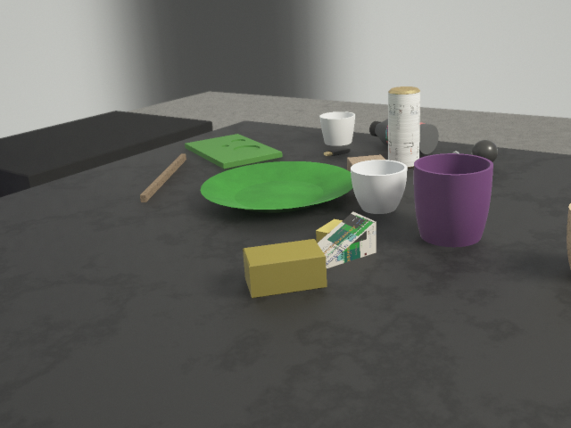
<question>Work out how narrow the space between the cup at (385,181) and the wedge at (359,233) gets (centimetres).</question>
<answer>8.7</answer>
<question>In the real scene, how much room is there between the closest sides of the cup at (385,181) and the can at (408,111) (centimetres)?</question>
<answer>15.5</answer>
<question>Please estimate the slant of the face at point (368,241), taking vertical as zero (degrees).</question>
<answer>0</answer>
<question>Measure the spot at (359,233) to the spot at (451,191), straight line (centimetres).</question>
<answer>11.7</answer>
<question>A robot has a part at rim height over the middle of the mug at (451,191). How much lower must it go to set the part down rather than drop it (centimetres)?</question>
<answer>9.2</answer>
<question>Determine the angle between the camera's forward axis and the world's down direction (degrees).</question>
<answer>70</answer>
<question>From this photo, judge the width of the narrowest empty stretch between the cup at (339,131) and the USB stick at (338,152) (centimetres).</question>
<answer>4.3</answer>
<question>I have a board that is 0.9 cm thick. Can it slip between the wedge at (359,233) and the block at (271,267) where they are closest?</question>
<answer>nope</answer>
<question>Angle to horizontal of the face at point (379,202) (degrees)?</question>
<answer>71</answer>
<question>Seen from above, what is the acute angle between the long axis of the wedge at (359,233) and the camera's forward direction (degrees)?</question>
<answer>60</answer>
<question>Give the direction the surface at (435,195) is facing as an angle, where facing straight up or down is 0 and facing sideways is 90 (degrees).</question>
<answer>88</answer>
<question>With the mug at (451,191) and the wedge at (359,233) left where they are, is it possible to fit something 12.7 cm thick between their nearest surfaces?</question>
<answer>nope</answer>
